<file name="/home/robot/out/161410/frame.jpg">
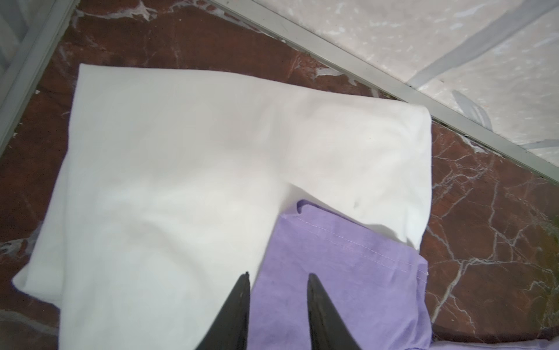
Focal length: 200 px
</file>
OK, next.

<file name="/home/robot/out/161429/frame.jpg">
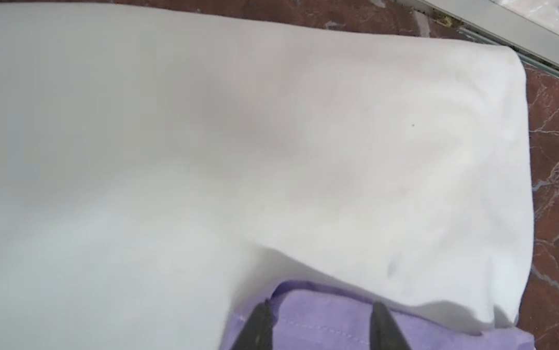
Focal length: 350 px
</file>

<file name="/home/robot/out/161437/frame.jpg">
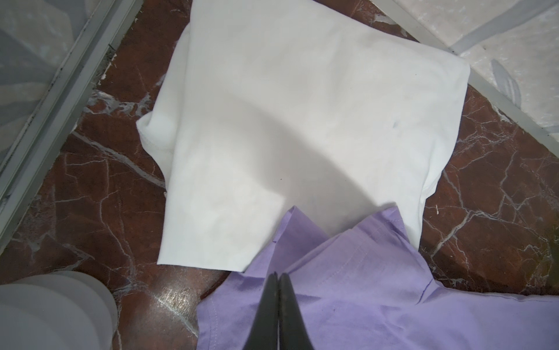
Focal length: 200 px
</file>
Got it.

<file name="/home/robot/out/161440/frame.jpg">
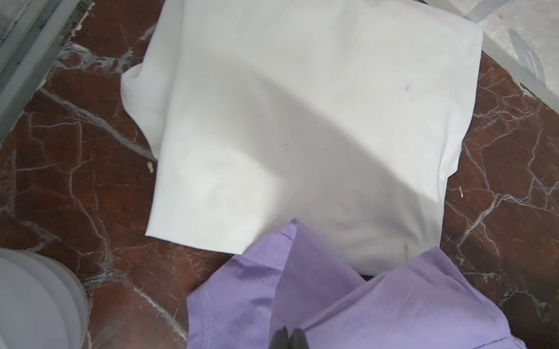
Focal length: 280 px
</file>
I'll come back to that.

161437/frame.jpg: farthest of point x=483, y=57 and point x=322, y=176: point x=483, y=57
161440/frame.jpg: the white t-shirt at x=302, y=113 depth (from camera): 24.4 centimeters
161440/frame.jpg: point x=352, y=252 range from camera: 25.0 centimeters
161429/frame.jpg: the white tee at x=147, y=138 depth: 13.3 centimeters
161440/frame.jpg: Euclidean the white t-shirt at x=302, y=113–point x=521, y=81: 33.0 centimeters
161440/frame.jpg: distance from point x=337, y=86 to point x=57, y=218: 25.1 centimeters
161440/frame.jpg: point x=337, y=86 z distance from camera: 25.2 centimeters
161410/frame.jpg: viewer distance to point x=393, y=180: 17.2 centimeters
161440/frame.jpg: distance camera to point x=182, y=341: 23.5 centimeters
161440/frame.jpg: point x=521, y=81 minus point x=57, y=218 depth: 13.9 centimeters
